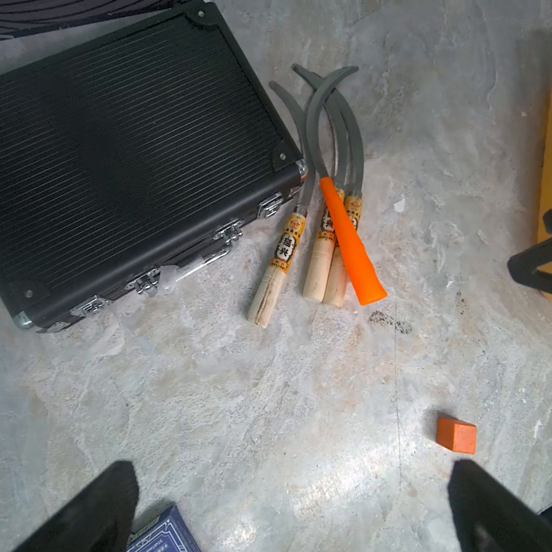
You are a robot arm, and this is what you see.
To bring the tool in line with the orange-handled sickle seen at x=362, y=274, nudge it right.
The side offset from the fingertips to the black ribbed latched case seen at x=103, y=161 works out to 17 cm left.
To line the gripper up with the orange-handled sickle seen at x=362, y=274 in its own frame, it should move 7 cm right and 5 cm down.
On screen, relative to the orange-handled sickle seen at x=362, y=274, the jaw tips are lower.
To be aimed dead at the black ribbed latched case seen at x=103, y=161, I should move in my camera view up.
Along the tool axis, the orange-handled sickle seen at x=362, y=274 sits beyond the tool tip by 25 cm.
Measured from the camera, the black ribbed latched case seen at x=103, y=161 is 29 cm away.
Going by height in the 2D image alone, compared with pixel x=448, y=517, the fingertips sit higher.
